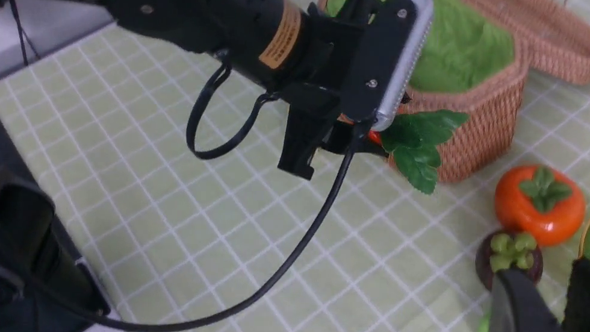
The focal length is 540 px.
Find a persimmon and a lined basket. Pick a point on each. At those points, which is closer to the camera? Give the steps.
Persimmon: at (539, 197), depth ≈ 54.5 cm
Lined basket: at (552, 27), depth ≈ 74.7 cm
Comparison: 54.5 < 74.7
Closer: persimmon
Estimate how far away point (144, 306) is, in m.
0.579
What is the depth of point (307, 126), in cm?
39.0
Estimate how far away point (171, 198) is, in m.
0.671
